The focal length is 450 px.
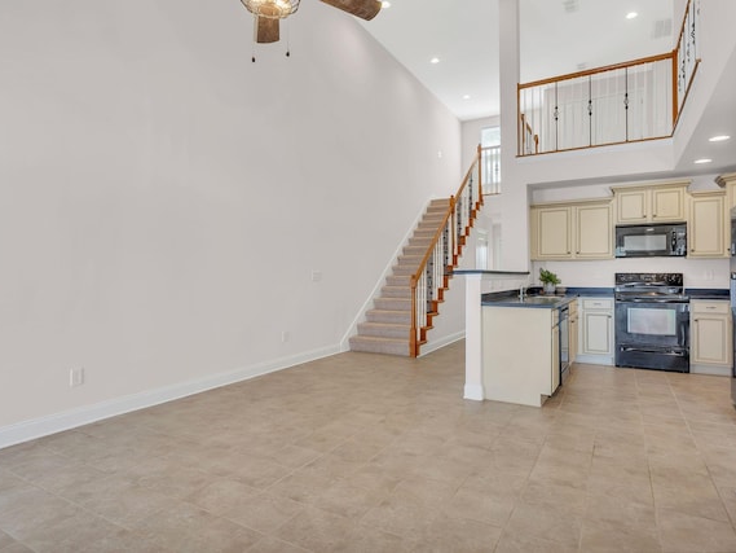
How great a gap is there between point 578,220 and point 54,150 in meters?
5.86

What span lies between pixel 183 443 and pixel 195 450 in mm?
177

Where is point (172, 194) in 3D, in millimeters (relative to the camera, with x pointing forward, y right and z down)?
(4124, -1830, -762)

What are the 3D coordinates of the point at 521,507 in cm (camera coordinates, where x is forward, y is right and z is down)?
(223, 76, 114)

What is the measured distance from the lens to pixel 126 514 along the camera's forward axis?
6.98 ft

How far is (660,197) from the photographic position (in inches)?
220

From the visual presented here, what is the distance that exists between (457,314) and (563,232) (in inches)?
87.8

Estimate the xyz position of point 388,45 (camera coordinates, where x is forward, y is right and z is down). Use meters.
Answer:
(8.12, 0.37, -4.18)

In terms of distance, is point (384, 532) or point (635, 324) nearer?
point (384, 532)

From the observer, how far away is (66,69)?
3.33 metres

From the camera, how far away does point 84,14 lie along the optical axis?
135 inches

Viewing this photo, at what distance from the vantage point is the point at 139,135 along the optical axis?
3.83 m

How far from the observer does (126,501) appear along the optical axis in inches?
88.4

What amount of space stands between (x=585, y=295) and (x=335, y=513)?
4.79 meters

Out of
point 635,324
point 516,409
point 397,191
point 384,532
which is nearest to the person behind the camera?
point 384,532

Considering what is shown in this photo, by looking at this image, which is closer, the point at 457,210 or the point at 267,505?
the point at 267,505

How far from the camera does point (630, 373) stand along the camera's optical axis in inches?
205

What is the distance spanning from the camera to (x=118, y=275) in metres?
3.67

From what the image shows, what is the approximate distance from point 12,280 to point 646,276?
22.1 ft

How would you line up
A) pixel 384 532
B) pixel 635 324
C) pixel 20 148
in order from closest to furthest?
pixel 384 532 < pixel 20 148 < pixel 635 324

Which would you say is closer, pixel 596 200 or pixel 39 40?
pixel 39 40

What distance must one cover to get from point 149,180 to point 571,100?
8.56 metres

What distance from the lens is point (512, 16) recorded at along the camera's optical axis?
21.1 feet
